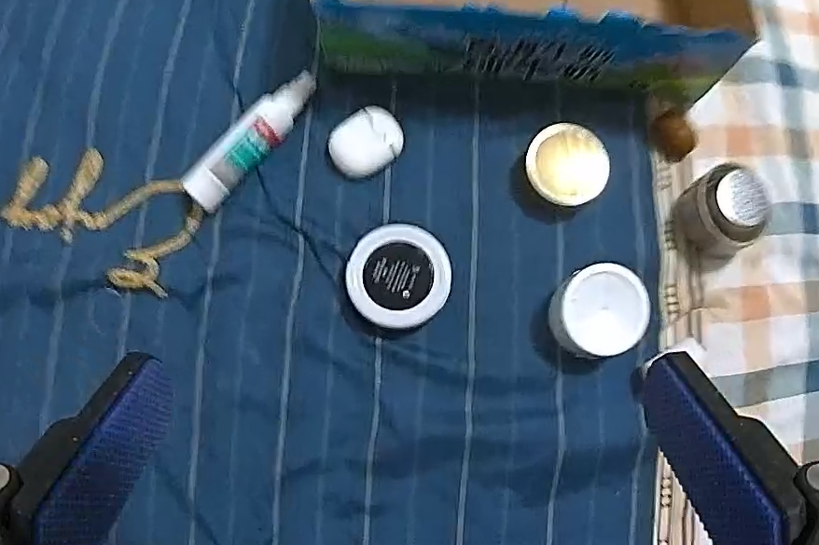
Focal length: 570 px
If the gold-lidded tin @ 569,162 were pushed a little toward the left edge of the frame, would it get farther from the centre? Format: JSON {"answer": "no"}
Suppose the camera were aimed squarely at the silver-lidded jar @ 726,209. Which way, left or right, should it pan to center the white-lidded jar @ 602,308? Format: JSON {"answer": "left"}
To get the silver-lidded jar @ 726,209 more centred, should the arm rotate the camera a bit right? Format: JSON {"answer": "yes"}
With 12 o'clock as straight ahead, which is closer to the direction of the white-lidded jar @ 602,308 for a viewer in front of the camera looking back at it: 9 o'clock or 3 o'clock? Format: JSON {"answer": "9 o'clock"}
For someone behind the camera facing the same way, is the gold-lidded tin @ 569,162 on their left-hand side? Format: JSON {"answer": "no"}
